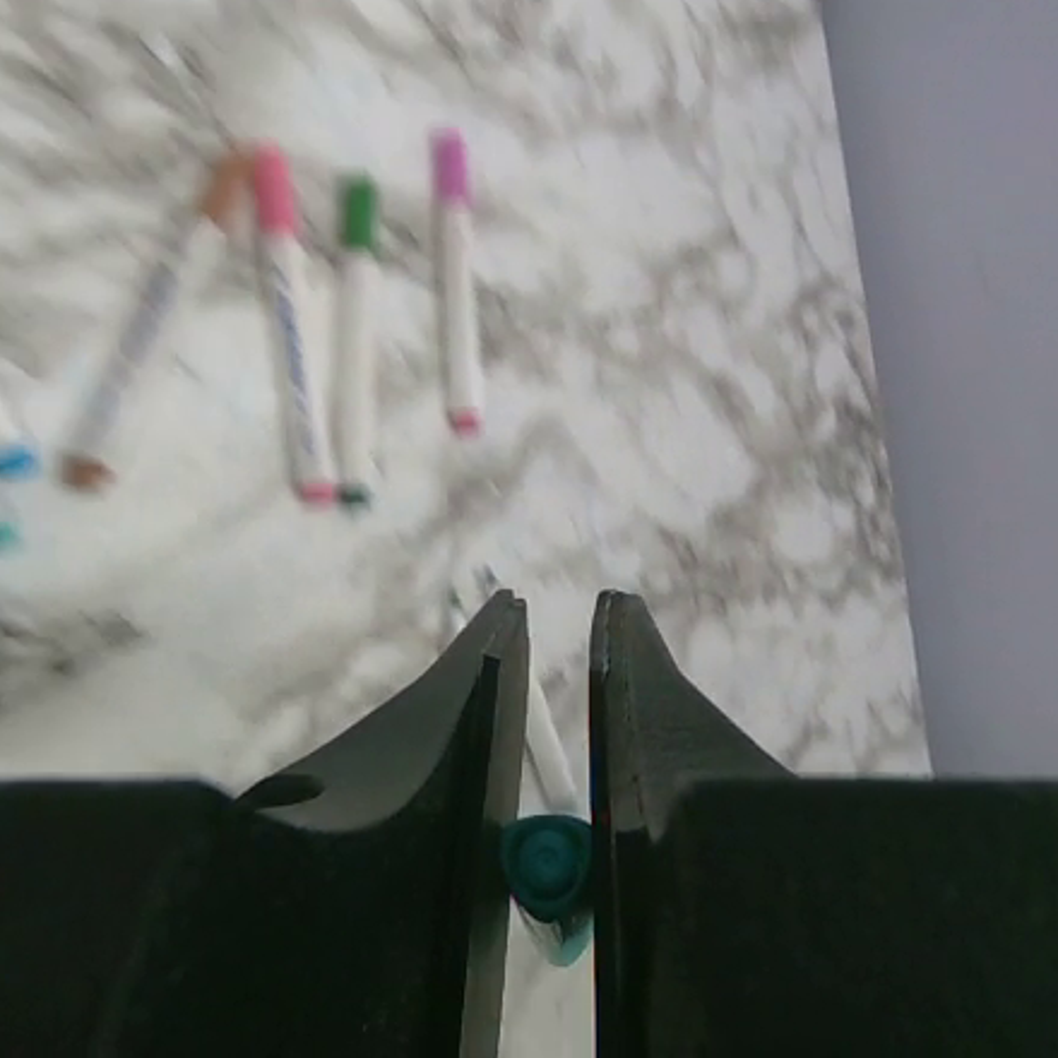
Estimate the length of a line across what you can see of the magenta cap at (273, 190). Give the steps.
True span: about 3.0 cm
Opposite edges: (267, 144), (280, 232)
Span in the image = sqrt((280 - 267)^2 + (232 - 144)^2) = 89 px
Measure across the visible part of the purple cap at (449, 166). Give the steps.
True span: about 3.1 cm
Opposite edges: (447, 128), (452, 203)
Span in the image = sqrt((452 - 447)^2 + (203 - 128)^2) = 75 px
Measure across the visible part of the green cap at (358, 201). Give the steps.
True span: about 2.7 cm
Opposite edges: (358, 176), (358, 248)
Span in the image = 248 - 176 = 72 px
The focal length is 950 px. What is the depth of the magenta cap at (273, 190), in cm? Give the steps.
Distance = focal length * true span / span in the image = 950 * 3.0 / 89 = 32.0 cm
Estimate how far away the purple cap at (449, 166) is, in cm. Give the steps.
Distance = focal length * true span / span in the image = 950 * 3.1 / 75 = 39.3 cm
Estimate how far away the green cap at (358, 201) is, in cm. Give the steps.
Distance = focal length * true span / span in the image = 950 * 2.7 / 72 = 35.6 cm
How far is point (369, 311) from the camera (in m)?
0.349
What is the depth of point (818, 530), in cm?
61.5
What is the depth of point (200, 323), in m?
0.304
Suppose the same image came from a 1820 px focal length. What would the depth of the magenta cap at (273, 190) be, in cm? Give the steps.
Distance = focal length * true span / span in the image = 1820 * 3.0 / 89 = 61.3 cm
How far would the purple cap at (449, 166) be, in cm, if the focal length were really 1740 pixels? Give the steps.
Distance = focal length * true span / span in the image = 1740 * 3.1 / 75 = 71.9 cm
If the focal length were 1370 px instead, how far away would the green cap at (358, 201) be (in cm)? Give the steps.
Distance = focal length * true span / span in the image = 1370 * 2.7 / 72 = 51.4 cm
